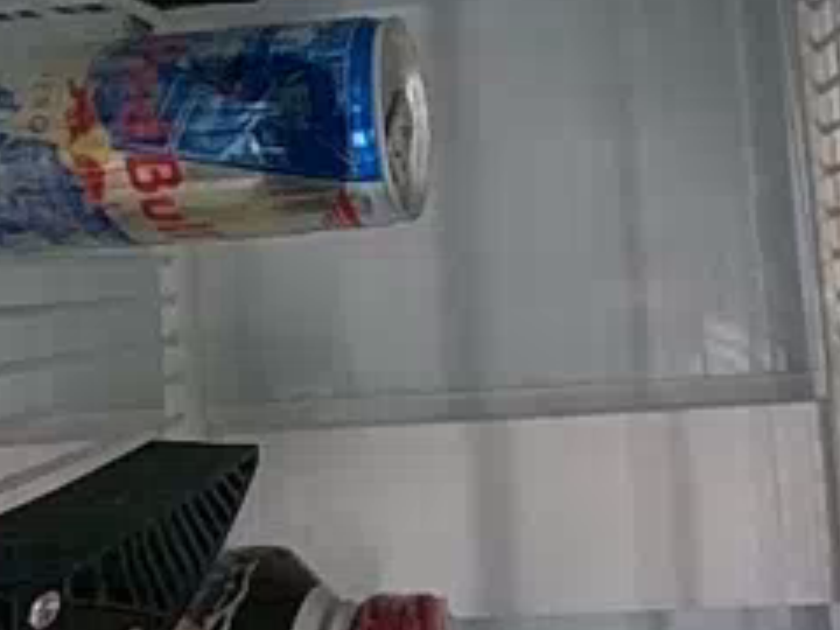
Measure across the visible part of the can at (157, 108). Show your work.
Physical size ≈ 4.9 cm
Edges: (151, 36), (169, 242)
Apparent size = √((169 - 151)² + (242 - 36)²) = 207 px
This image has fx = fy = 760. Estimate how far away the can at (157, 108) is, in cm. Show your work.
Distance = focal length × physical size / apparent size = 760 × 4.9 / 207 = 18.0 cm
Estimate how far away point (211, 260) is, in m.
0.345
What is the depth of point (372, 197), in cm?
17.6
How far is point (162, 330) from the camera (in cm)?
33.3
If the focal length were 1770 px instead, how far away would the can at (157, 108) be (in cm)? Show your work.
Distance = focal length × physical size / apparent size = 1770 × 4.9 / 207 = 41.9 cm
